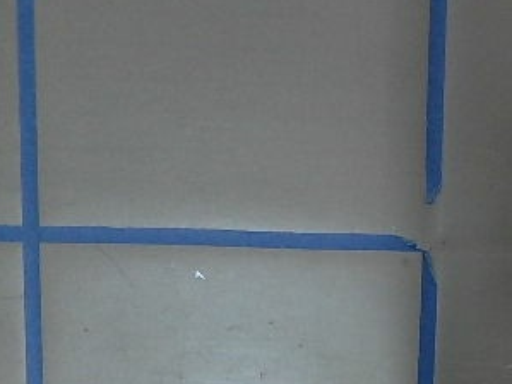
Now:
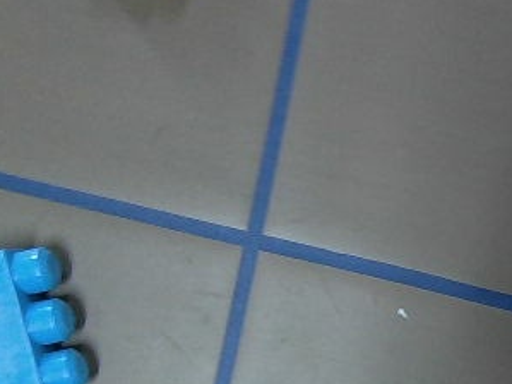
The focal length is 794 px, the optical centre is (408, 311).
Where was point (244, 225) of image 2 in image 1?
[18, 220]
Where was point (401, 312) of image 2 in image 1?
[199, 275]
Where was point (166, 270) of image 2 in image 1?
out of view
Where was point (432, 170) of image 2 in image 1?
[195, 121]
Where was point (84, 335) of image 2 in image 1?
out of view
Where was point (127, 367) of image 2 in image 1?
out of view
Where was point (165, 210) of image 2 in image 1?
out of view
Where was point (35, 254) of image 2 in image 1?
out of view
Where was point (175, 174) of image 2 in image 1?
out of view
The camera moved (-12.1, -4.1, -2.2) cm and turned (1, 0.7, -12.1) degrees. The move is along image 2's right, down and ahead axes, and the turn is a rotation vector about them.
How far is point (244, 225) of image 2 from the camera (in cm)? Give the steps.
Same point in image 1: (18, 220)
Lens distortion: small
With the camera's turn undone = (18, 220) rotated by (-1, -0.7, 12.1) degrees = (33, 152)
Shift in x = 33 - 244 = -211 px
Pixels from centre = 33 - 408 = -375 px
Depth = (focal length * move right - pixels from centre * move ahead) / shift = (794 * (-12.1) - (-375) * (-2.2)) / (-211) = (-9607.4 - 825) / (-211) = -10432.4 / (-211) = 49.4 cm
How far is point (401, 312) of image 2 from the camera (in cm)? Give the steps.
Same point in image 1: (199, 275)
Lens distortion: small
With the camera's turn undone = (199, 275) rotated by (-1, -0.7, 12.1) degrees = (200, 245)
Shift in x = 200 - 401 = -201 px
Pixels from centre = 200 - 408 = -208 px
Depth = (focal length * move right - pixels from centre * move ahead) / shift = (794 * (-12.1) - (-208) * (-2.2)) / (-201) = (-9607.4 - 457.6) / (-201) = -10065 / (-201) = 50.1 cm
